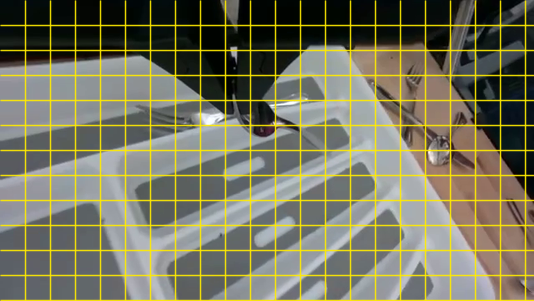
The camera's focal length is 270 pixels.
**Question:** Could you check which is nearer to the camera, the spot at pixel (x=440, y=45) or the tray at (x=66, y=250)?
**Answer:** The closer one is the tray at (x=66, y=250).

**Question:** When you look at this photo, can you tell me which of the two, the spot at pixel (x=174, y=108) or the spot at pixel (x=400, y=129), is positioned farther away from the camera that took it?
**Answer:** The spot at pixel (x=400, y=129) is the farther one.

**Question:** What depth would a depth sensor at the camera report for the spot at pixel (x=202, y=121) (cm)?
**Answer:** The camera is 23.3cm from the spot at pixel (x=202, y=121).

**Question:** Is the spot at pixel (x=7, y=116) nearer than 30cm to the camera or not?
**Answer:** Yes

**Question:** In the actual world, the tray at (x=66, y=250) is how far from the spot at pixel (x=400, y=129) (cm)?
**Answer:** It's about 38.5cm.

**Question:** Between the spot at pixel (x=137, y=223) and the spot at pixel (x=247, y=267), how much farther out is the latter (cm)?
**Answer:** by 5.3cm

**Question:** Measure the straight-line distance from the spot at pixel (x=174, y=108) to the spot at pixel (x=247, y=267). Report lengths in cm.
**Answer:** Around 14.2cm.

